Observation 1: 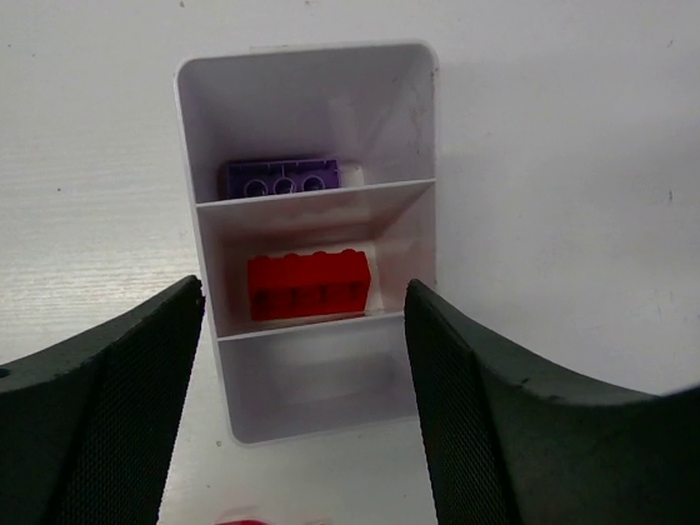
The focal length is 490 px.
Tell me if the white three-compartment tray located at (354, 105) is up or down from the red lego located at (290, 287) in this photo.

up

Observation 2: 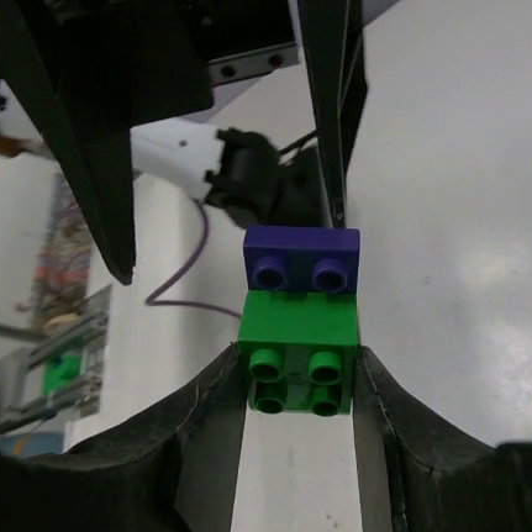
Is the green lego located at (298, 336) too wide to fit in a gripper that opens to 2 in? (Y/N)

N

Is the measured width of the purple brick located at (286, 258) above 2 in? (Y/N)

N

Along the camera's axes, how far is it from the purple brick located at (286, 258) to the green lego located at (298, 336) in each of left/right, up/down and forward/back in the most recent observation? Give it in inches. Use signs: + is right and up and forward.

(0.1, -0.8, -0.1)

